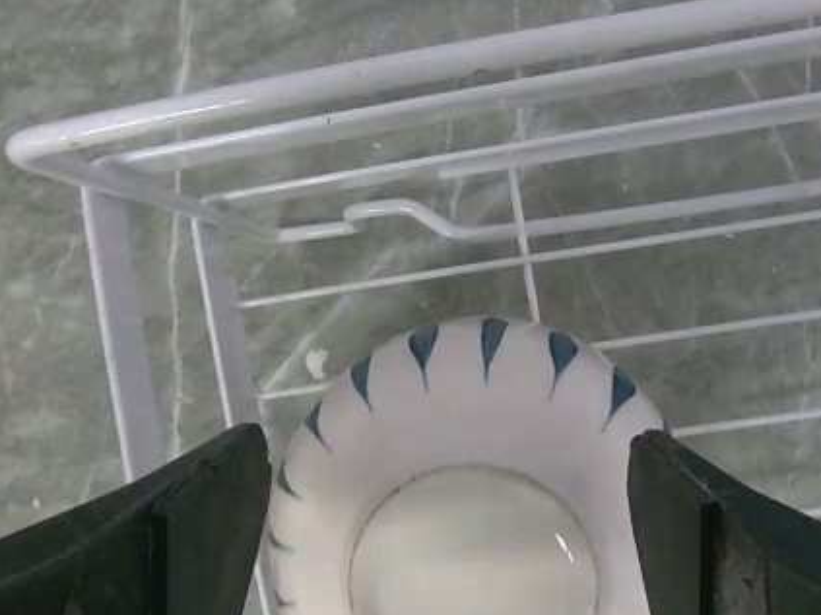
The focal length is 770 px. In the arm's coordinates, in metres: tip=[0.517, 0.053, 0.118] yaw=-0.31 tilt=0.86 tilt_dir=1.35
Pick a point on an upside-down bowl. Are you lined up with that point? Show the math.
Upside-down bowl: pixel (472, 553)
Where the gripper would land if lowered vertically: (467, 429)
Gap right in the picture: about 0.001 m
Gap up in the picture: about -0.026 m
Picture right, in the arm's axes = (cos(yaw), sin(yaw)) = (cos(-0.31), sin(-0.31)) = (0.952, -0.305)
Picture up, in the arm's axes = (-sin(yaw), cos(yaw)) = (0.305, 0.952)
Move = gap right * picture right + gap up * picture up = 0.001 * (0.952, -0.305) + (-0.026) * (0.305, 0.952) = (-0.007, -0.025) m
Target = tip + move = (0.517, 0.053) + (-0.007, -0.025) = (0.510, 0.028) m
Length of the move = sqrt((-0.007)^2 + (-0.025)^2) = 0.026 m
Lined up (within 0.02 m)? 0.026 >= 0.02, so no
